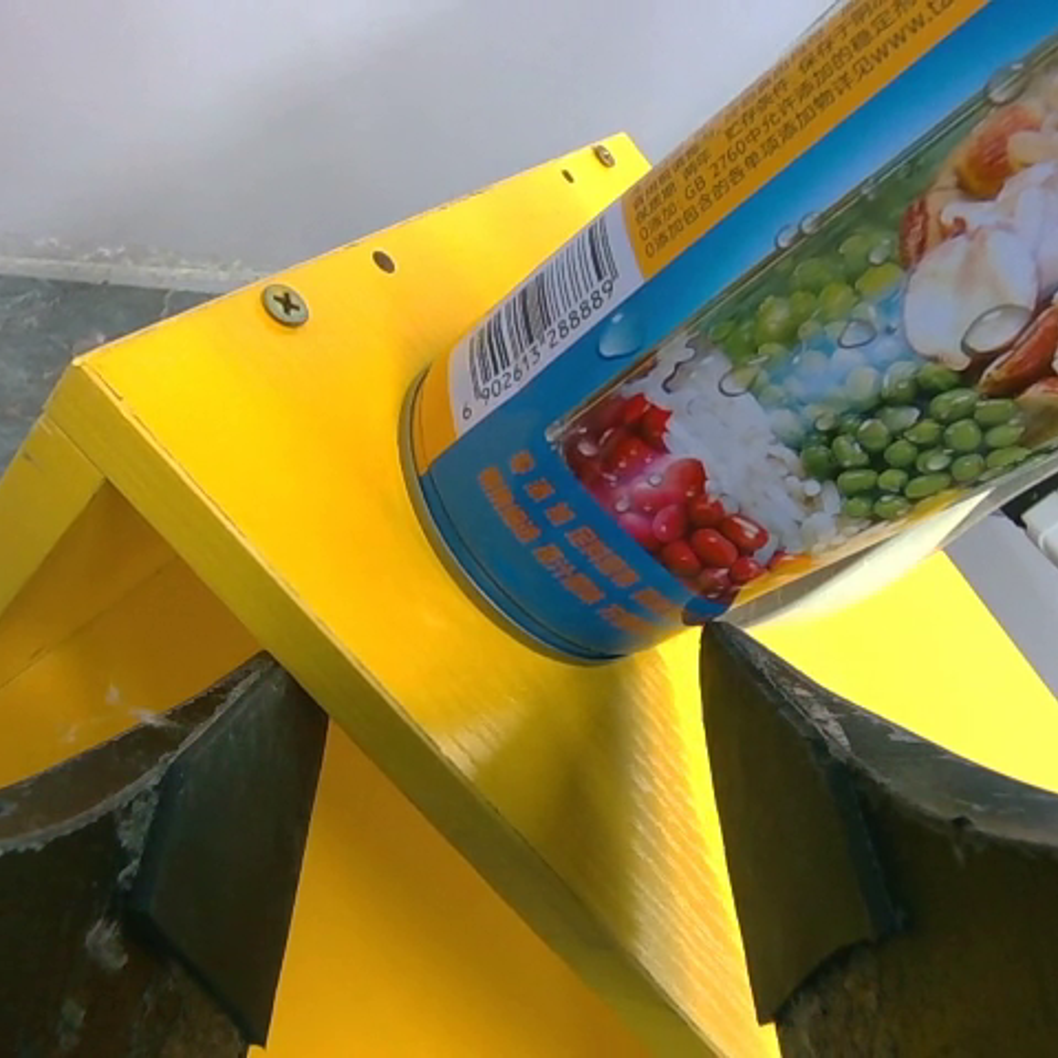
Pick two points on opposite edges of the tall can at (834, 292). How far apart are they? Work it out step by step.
Physical size ≈ 5.6 cm
Edges: (743, 92), (934, 511)
Size in the image = √((934 - 743)² + (511 - 92)²) = 460 px
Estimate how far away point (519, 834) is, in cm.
12.1
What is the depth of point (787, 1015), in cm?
9.9
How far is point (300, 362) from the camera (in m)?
0.13
